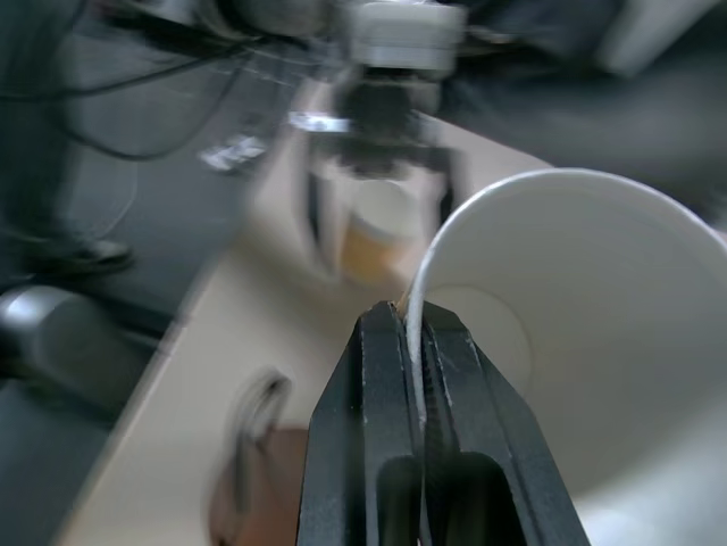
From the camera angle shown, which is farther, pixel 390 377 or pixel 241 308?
pixel 241 308

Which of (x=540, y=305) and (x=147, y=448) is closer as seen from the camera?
(x=540, y=305)

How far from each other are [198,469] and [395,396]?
285 millimetres

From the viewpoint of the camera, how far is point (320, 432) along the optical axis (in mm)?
61

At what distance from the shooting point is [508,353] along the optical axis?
139 mm

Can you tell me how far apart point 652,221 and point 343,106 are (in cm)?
19.6

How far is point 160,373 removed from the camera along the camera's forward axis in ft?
1.091

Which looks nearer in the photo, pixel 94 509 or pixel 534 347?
pixel 534 347

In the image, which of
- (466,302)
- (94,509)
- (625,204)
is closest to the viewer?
(625,204)

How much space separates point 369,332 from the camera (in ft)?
0.242

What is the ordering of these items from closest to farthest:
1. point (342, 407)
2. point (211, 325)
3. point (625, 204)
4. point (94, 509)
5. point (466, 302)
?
point (342, 407)
point (625, 204)
point (466, 302)
point (94, 509)
point (211, 325)

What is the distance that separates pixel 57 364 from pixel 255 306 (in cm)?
22.3

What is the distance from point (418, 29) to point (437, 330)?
0.179 meters

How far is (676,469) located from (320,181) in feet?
0.698

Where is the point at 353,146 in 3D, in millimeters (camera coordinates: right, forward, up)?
(-2, 259, 74)

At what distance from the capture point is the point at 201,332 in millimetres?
362

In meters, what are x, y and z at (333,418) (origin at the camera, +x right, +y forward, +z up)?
(-0.003, 0.063, -0.020)

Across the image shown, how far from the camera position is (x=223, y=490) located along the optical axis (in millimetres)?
293

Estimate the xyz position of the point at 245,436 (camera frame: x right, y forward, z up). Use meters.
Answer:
(-0.079, 0.317, -0.115)

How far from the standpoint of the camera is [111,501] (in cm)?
27.9

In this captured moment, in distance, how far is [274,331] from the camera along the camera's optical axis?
0.381 meters

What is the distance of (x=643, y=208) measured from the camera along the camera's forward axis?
8.4 cm

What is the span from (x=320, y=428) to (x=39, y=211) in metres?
1.069
